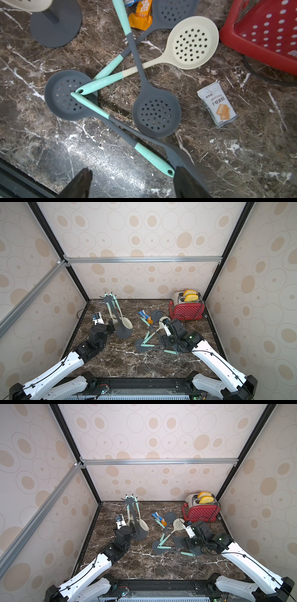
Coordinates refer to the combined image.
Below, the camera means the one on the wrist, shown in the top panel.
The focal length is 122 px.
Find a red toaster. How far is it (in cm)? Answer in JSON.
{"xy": [270, 31], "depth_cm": 21.7}
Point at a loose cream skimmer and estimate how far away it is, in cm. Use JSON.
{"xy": [193, 42], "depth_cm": 27.6}
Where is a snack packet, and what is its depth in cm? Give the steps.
Position in the image: (218, 104)
Edge pixels: (207, 110), (227, 99)
Size in pixels = √((227 - 207)² + (110 - 99)²) = 23 px
True size ≈ 4.7 cm
Distance from the camera = focal length × true size / size in pixels = 122 × 4.7 / 23 = 24.9 cm
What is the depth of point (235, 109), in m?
0.274
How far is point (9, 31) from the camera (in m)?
0.328
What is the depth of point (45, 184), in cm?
27.9
